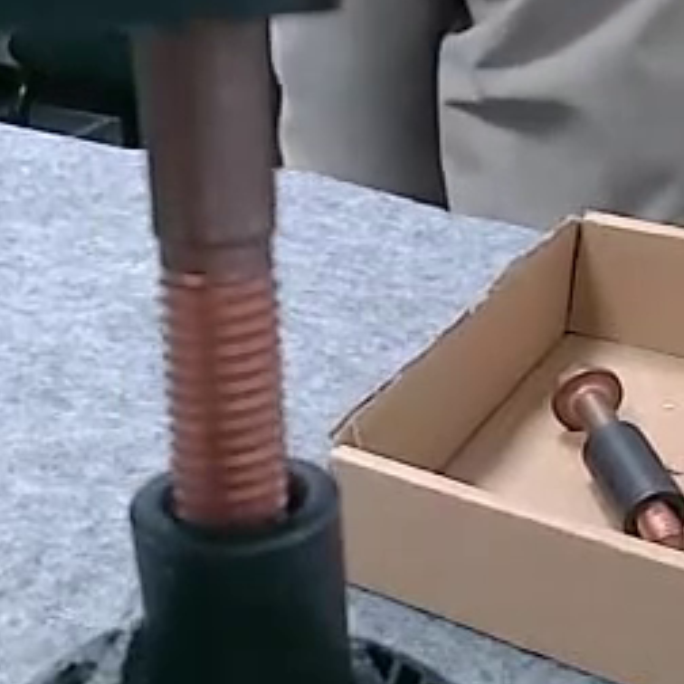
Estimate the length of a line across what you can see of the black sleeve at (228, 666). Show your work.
True span ≈ 2.2 cm
Endpoints: (129, 675), (351, 656)
Apparent span = √((351 - 129)² + (675 - 656)²) = 223 px
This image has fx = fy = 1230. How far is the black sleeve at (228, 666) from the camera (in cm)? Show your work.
Distance = focal length × true span / apparent span = 1230 × 2.2 / 223 = 12.1 cm
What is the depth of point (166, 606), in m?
0.114
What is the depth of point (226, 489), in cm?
10.8
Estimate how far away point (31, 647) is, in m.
0.295
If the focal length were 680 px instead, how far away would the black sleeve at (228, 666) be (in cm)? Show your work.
Distance = focal length × true span / apparent span = 680 × 2.2 / 223 = 6.7 cm
